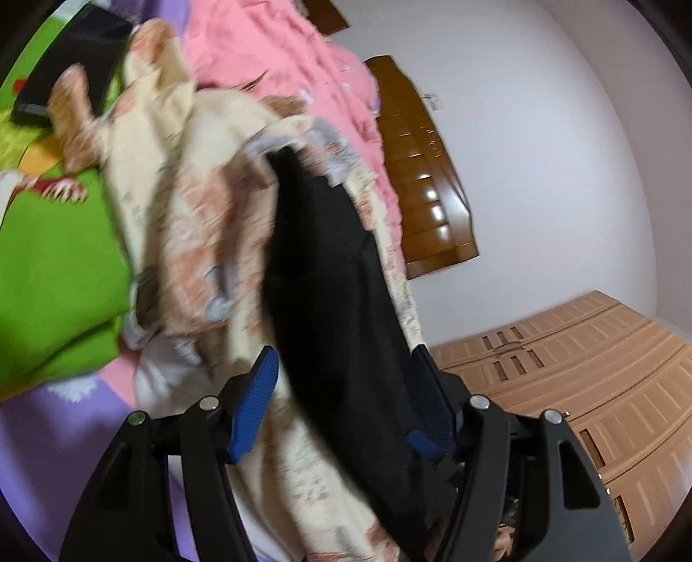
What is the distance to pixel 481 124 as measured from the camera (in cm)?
164.3

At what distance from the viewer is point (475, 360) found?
62.38 inches

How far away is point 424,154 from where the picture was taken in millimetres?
1708

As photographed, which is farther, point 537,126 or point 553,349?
point 537,126

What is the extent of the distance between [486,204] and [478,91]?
101.6 cm

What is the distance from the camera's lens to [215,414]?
6.9cm

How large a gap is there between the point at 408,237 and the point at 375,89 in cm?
108.2

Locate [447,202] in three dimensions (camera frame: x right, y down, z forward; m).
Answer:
(0.747, -0.577, 1.749)

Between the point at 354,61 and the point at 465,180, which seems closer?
the point at 354,61

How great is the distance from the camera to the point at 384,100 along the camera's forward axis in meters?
1.653

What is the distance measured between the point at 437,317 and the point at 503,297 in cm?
57.8

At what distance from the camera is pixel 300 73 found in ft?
1.651

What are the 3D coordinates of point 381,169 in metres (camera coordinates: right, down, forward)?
(0.216, -0.657, 1.426)

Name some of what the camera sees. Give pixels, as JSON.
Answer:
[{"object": "green cloth", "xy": [56, 268]}, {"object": "pants", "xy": [328, 281]}]

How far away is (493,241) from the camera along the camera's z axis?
1803 mm

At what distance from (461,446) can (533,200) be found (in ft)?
7.466

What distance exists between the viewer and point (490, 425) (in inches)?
2.42

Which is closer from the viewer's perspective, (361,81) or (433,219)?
(361,81)
